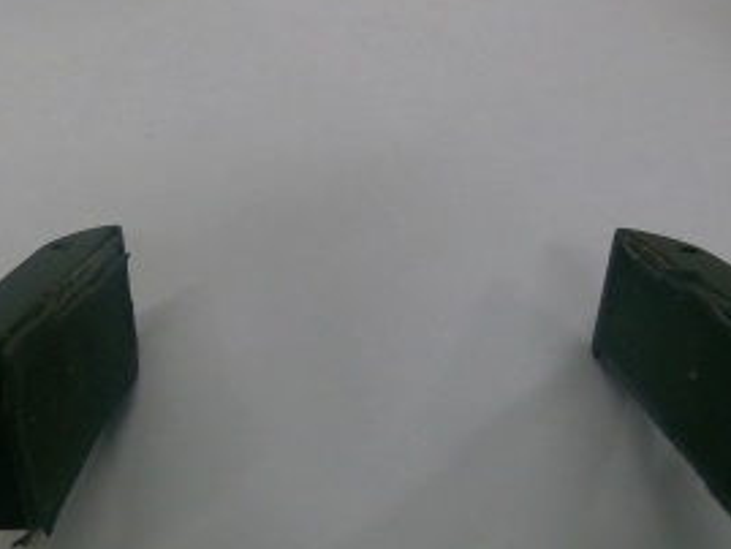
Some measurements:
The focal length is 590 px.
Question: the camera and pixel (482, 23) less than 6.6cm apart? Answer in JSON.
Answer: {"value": false}

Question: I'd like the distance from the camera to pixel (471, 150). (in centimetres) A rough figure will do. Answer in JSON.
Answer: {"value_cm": 13}

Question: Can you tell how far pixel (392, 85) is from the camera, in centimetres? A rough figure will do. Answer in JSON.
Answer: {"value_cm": 14}

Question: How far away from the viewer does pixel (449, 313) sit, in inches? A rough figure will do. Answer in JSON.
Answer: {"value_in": 4}

